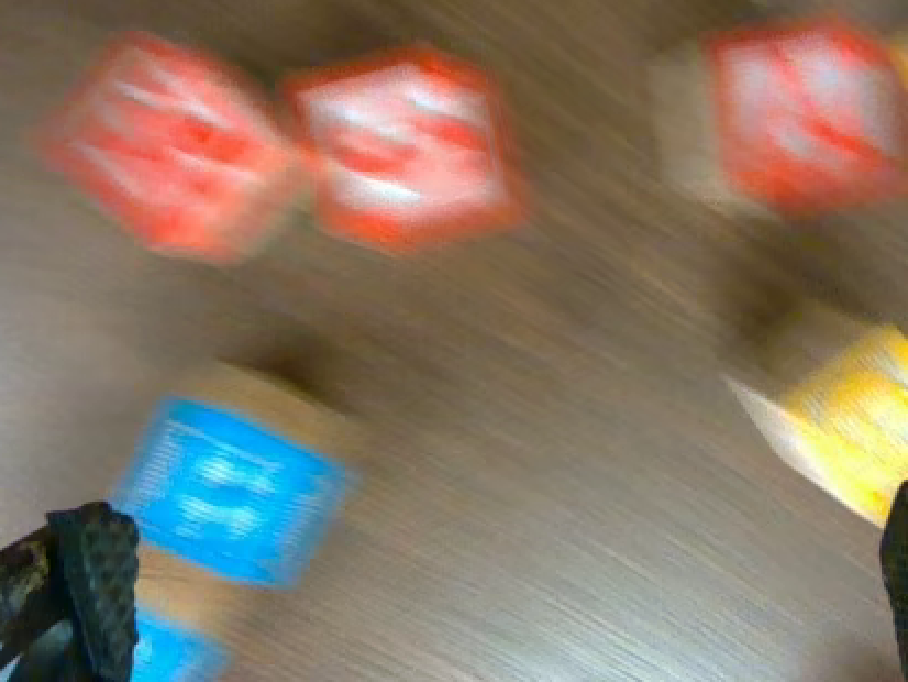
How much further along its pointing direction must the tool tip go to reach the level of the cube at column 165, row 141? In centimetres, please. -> Approximately 6.3 centimetres.
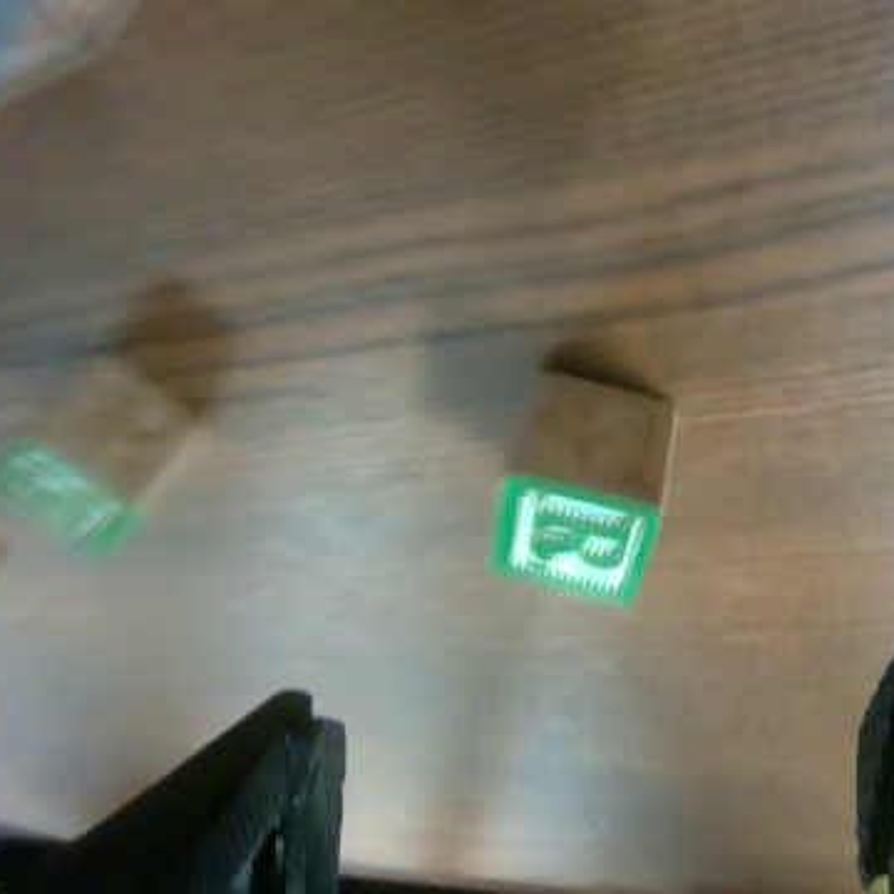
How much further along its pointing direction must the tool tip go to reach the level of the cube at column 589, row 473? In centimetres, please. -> Approximately 6.5 centimetres.
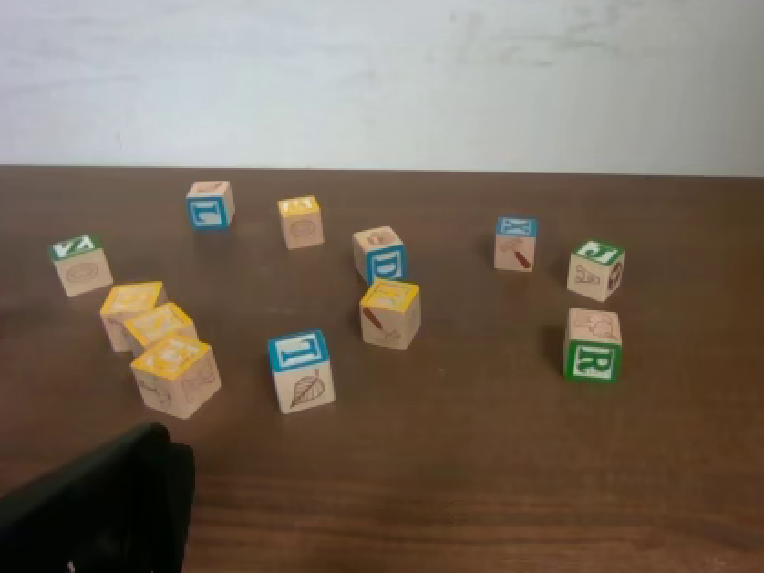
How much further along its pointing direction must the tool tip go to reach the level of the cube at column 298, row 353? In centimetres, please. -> Approximately 19.7 centimetres.
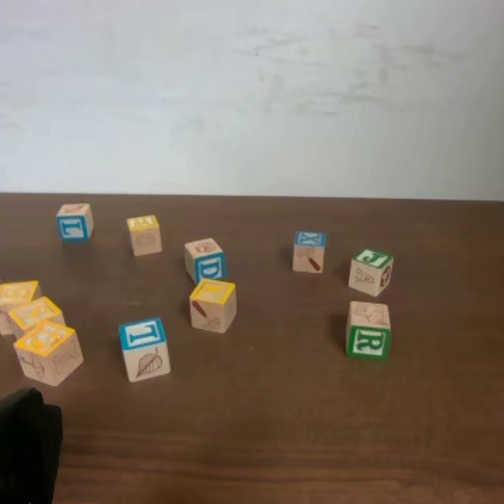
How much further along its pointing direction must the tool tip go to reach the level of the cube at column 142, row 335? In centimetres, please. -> Approximately 19.7 centimetres.
